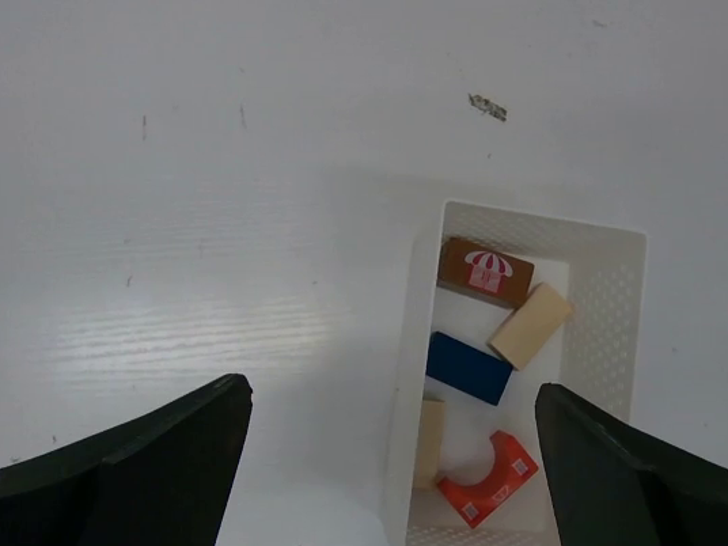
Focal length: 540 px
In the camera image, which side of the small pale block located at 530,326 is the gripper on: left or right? left
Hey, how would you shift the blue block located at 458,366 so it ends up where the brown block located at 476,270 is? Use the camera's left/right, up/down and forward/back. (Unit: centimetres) right by 1.1, up by 6.4 and back by 1.1
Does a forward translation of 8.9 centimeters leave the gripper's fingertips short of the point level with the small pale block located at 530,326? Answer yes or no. yes
